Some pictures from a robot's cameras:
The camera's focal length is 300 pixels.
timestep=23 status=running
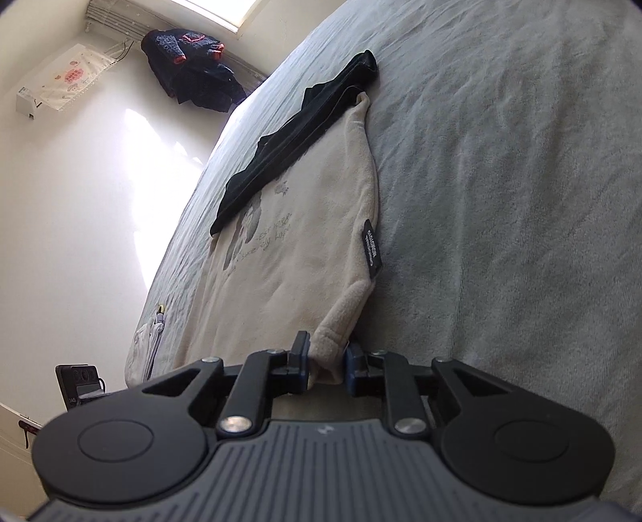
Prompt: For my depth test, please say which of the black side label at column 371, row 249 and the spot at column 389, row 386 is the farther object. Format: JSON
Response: {"estimate": "black side label at column 371, row 249"}

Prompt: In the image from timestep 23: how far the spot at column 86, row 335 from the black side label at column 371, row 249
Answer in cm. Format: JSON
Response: {"estimate_cm": 193.5}

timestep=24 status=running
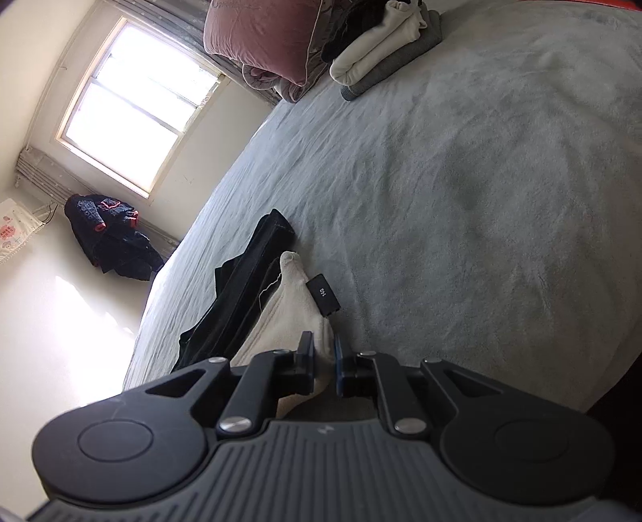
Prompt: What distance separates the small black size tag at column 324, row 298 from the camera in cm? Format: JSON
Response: {"estimate_cm": 18.1}

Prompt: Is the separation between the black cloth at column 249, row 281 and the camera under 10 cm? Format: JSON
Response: {"estimate": false}

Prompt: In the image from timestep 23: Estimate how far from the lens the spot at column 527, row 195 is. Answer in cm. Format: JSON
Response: {"estimate_cm": 11.4}

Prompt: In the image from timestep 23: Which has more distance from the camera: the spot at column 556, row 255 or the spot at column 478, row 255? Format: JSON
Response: {"estimate": "spot at column 478, row 255"}

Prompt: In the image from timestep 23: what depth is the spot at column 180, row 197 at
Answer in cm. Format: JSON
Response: {"estimate_cm": 209.9}

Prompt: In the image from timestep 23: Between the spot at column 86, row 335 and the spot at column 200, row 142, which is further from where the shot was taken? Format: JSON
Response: {"estimate": "spot at column 200, row 142"}

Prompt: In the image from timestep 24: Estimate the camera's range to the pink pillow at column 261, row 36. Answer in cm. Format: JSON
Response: {"estimate_cm": 68.9}

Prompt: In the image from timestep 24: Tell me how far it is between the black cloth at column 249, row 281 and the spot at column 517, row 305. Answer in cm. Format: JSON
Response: {"estimate_cm": 25.8}

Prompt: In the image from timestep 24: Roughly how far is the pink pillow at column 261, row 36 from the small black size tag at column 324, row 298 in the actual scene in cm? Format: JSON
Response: {"estimate_cm": 89.6}

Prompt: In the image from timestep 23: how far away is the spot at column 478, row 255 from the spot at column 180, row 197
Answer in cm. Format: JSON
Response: {"estimate_cm": 236.2}

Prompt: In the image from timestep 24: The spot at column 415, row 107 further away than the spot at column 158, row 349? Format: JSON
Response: {"estimate": false}

